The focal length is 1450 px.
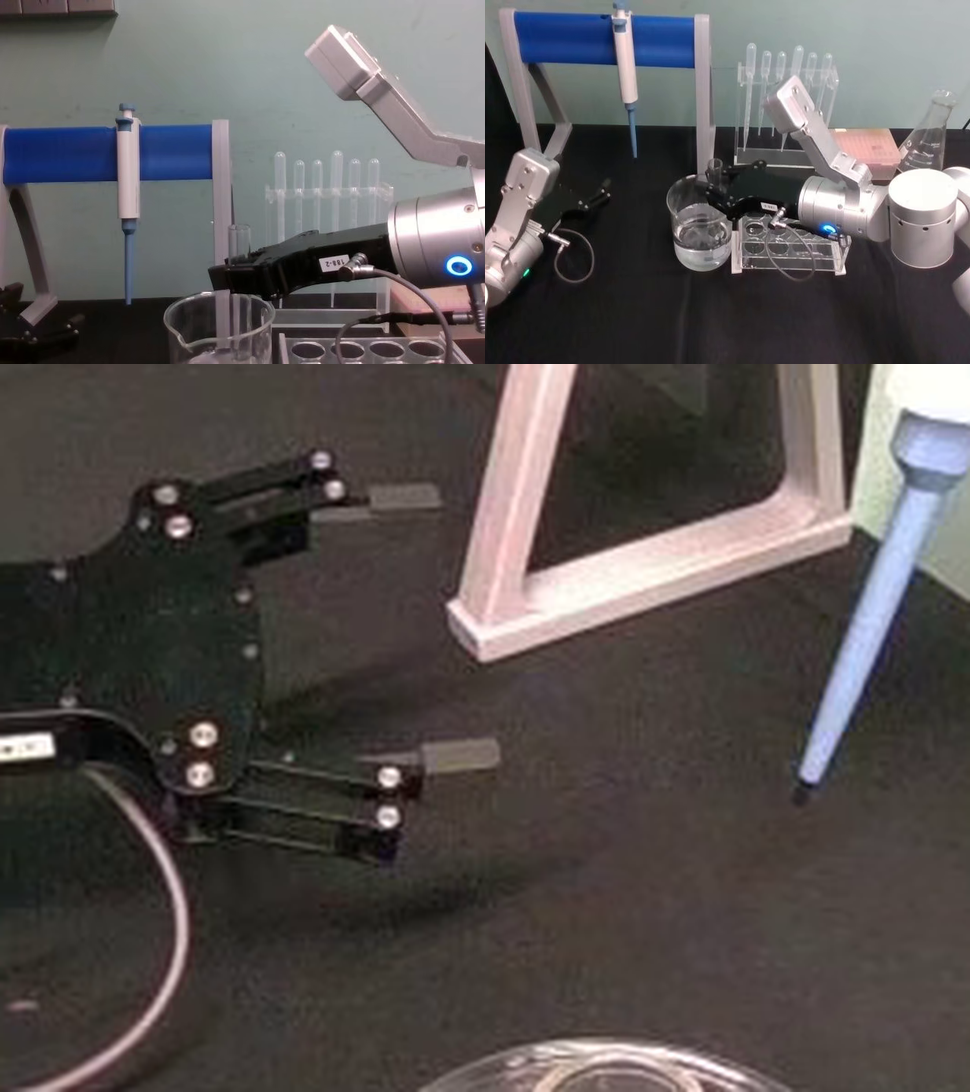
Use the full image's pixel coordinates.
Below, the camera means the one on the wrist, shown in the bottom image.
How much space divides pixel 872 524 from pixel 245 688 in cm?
70.8

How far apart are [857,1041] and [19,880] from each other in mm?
243

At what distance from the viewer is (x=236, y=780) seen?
318mm

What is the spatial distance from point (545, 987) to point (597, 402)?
32.7 cm

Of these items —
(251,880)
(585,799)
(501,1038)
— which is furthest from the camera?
(585,799)

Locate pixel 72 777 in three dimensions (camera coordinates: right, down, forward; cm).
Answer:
(-13.1, 1.6, 45.9)

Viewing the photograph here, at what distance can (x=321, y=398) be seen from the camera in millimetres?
658

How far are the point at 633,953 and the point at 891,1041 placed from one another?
7.3 cm

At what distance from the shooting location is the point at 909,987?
40.2 centimetres

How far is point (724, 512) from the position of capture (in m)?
0.559

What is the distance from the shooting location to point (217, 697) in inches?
12.85

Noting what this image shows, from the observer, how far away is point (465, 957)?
0.406 metres

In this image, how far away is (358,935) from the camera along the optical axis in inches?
16.19

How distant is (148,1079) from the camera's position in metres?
0.374

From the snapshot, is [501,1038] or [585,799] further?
[585,799]

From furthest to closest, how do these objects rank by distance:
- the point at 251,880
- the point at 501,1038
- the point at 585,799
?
the point at 585,799
the point at 251,880
the point at 501,1038

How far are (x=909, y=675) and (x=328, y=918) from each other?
22.1cm

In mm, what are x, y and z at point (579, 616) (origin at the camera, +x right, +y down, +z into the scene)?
(33, -40, 517)

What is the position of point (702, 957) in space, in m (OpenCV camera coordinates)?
(0.062, 0.065, 0.408)

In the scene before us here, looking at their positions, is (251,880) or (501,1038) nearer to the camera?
(501,1038)

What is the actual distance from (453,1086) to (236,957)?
185 mm

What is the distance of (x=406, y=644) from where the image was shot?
0.514 metres
